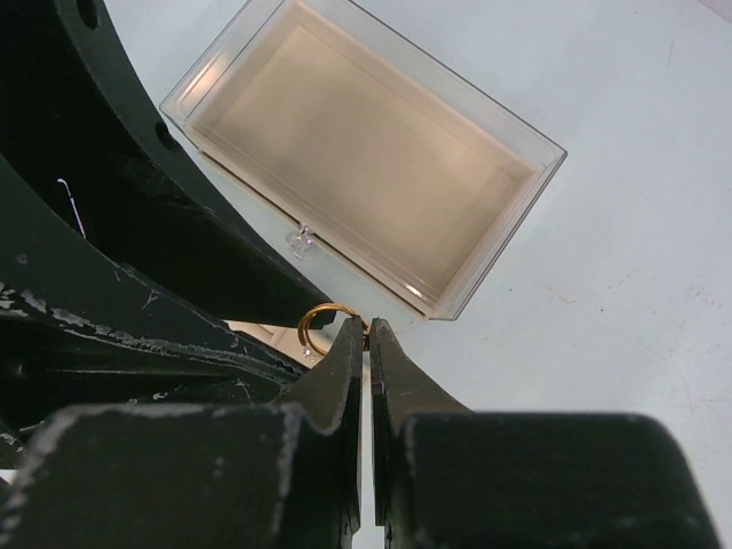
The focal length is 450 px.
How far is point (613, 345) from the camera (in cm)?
38.1
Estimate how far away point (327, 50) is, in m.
0.354
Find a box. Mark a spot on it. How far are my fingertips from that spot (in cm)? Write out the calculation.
Where the fingertips would meet: at (367, 328), depth: about 14.9 cm
Box: at (397, 166), depth: about 34.9 cm
Ahead = object depth - fingertip depth = 34.9 - 14.9 = 20.0 cm
Right of the fingertips: about 2.2 cm
Down from the fingertips: about -10.3 cm
Total distance = sqrt(ahead^2 + right^2 + down^2) = sqrt(20.0^2 + 2.2^2 + (-10.3)^2) = 22.6 cm
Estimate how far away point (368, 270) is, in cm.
33.6
